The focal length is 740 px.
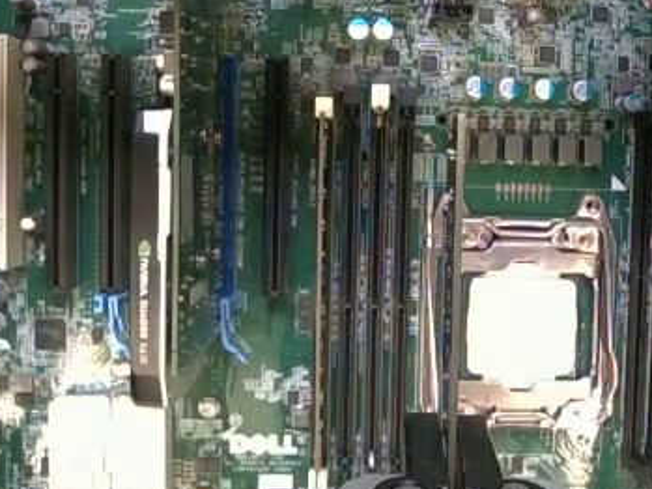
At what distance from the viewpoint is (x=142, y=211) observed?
8.65 inches

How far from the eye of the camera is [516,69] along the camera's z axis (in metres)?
0.28

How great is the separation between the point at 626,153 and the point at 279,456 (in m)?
0.18

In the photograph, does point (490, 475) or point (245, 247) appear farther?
point (245, 247)

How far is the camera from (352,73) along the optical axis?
11.03 inches

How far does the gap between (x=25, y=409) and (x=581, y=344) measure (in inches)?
8.64

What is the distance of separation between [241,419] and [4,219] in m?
0.12

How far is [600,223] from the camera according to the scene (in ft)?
0.92

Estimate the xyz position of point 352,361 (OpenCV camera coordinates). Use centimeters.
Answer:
(1.1, 4.5, 28.8)

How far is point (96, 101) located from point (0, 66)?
0.03 metres

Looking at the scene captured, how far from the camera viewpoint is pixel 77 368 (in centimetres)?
29.7

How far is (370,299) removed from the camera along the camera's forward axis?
286 mm

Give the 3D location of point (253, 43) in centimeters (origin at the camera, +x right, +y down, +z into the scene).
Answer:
(-2.8, -7.7, 28.3)

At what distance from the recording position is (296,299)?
0.955ft

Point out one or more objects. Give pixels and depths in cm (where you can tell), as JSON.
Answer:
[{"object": "CPU socket", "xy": [529, 325], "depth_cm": 28.1}, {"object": "ram", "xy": [454, 262]}]

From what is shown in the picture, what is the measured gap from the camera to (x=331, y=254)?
28.5 centimetres
